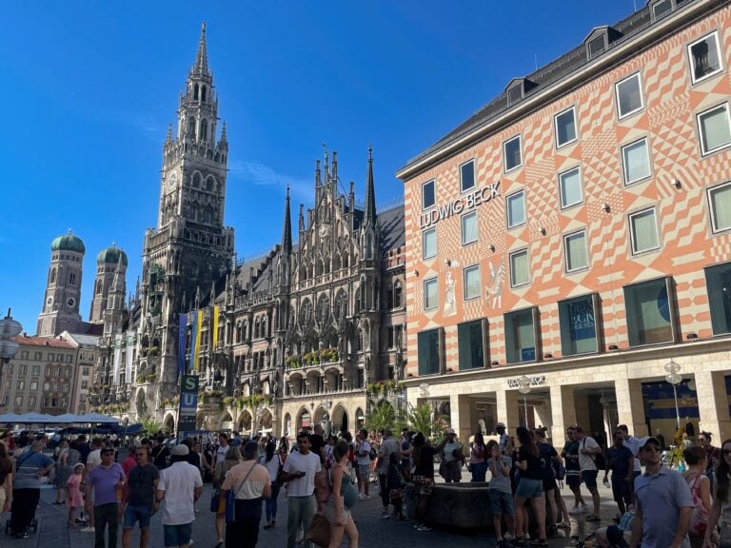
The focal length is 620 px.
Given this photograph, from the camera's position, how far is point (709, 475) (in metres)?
9.06

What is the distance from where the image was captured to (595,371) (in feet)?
83.8

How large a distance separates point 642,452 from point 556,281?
873 inches

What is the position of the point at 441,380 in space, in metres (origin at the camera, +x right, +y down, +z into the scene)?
(3.94, 5.53, 32.47)

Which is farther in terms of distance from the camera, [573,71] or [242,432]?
[242,432]

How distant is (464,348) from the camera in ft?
103

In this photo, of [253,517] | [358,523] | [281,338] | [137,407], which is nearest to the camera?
[253,517]

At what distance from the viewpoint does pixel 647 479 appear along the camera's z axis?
6.22m

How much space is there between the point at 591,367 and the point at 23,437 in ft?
98.5

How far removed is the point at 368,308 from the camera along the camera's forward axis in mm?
49562

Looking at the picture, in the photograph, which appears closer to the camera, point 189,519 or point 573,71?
point 189,519

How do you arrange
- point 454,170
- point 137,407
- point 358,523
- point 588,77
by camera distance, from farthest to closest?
point 137,407, point 454,170, point 588,77, point 358,523

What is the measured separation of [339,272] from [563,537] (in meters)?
43.5

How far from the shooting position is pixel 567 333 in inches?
1057

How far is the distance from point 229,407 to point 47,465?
2036 inches

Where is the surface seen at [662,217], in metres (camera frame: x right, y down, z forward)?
(11.50, -2.19, 24.09)

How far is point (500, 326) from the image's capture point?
29781mm

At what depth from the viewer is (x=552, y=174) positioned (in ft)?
94.3

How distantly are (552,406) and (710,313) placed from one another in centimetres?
776

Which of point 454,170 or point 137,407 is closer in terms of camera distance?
point 454,170

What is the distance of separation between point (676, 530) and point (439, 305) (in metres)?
27.5

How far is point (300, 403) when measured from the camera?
2114 inches

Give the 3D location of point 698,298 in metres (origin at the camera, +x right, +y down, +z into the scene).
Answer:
(12.05, 0.88, 22.56)
